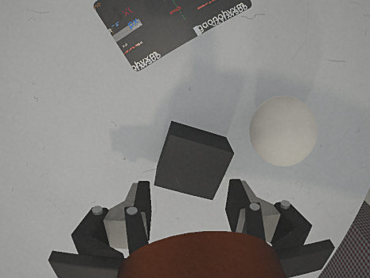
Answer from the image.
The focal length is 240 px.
1. Give me the range from the camera to the ball seen at 283,130.
About 11.9 centimeters.
2. The ball seen at 283,130 to the block seen at 192,161, how far?
About 5.5 centimeters.
3. Estimate the distance that separates the card seen at 172,3 and the point at 81,205.
About 16.7 centimeters.
4. Can you tell how far the card seen at 172,3 is from the camera?
About 12.8 centimeters.
5. Report the depth difference of the point at 67,112 with respect to the point at 296,102.
About 2.8 centimeters.
6. Find the distance between the block seen at 192,161 and the camera.
About 14.0 centimeters.
